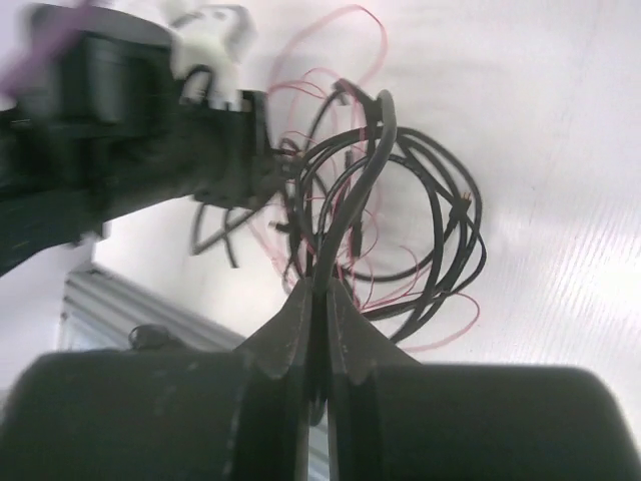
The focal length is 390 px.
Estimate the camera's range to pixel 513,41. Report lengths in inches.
12.6
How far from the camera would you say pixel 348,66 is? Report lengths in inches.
15.6
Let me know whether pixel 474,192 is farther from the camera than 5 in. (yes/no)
Yes
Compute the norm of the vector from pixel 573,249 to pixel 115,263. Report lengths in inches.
23.3
